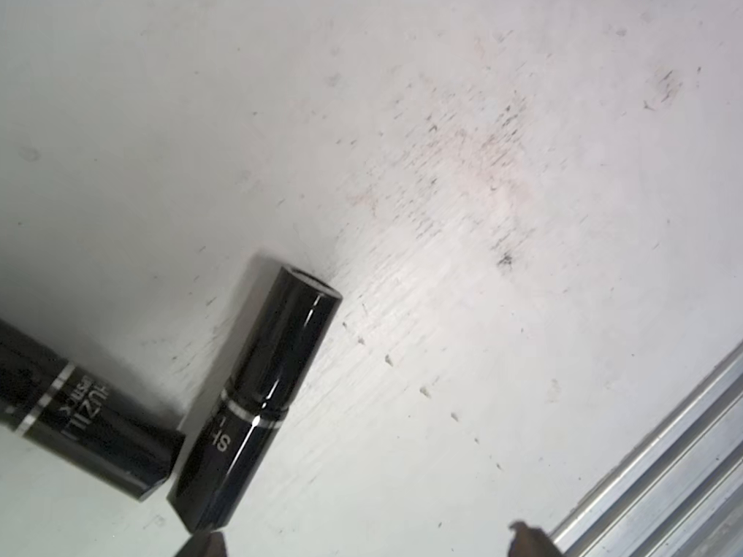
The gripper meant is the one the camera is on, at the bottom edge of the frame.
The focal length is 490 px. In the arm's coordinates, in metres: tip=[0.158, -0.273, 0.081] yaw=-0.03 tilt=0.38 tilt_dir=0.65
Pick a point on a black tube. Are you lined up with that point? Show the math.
Black tube: pixel (256, 409)
Where the gripper would land: (307, 386)
Gap right in the image ~ -0.017 m
Gap up in the image ~ 0.005 m (measured parallel to the ground, though from here the point appears below the landing spot)
Image right, in the arm's axes = (cos(yaw), sin(yaw)) = (cos(-0.03), sin(-0.03)) = (1.000, -0.030)
Image up, in the arm's axes = (-sin(yaw), cos(yaw)) = (0.030, 1.000)
Move = gap right * image right + gap up * image up = -0.017 * (1.000, -0.030) + 0.005 * (0.030, 1.000) = (-0.017, 0.006) m
Goal = tip + move = (0.158, -0.273) + (-0.017, 0.006) = (0.141, -0.267) m
Length of the move = sqrt((-0.017)**2 + 0.006**2) = 0.018 m
Lined up (within 0.02 m)? 0.018 < 0.02, so yes
